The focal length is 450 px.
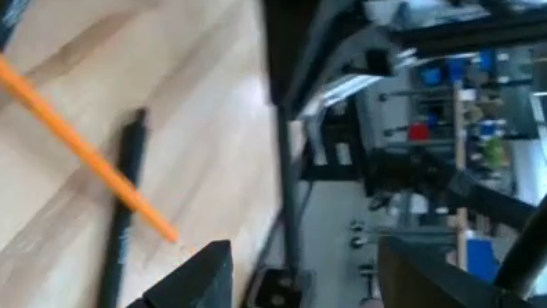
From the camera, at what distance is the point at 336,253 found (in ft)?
12.306

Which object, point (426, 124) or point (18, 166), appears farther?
point (426, 124)

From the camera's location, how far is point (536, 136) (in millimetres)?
4595

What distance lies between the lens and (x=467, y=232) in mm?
3985

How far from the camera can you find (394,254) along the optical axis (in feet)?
0.309

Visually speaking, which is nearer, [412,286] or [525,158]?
[412,286]

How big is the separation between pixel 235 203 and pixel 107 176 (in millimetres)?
156

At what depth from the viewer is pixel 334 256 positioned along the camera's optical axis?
3.703 metres

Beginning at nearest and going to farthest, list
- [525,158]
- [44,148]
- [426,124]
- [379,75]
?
1. [44,148]
2. [379,75]
3. [525,158]
4. [426,124]

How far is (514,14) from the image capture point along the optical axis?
0.581m

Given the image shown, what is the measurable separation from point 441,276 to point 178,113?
22.7 cm

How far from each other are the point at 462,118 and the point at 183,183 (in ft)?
16.826

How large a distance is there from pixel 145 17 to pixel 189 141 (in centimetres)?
8.1

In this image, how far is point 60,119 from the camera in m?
0.180

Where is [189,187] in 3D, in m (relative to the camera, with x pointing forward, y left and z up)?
(0.291, 0.055, -0.022)

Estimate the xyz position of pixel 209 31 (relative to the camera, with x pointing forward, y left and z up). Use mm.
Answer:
(325, 47, 88)

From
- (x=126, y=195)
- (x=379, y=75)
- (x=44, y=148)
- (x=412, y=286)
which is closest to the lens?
(x=412, y=286)

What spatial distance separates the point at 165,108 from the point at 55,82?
0.263 feet

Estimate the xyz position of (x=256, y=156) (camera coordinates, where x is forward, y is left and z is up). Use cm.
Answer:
(39.0, 1.5, -0.3)

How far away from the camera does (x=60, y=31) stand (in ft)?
0.653

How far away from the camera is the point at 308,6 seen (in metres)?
0.232

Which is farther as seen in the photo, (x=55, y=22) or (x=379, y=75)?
(x=379, y=75)

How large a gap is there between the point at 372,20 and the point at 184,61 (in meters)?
0.119
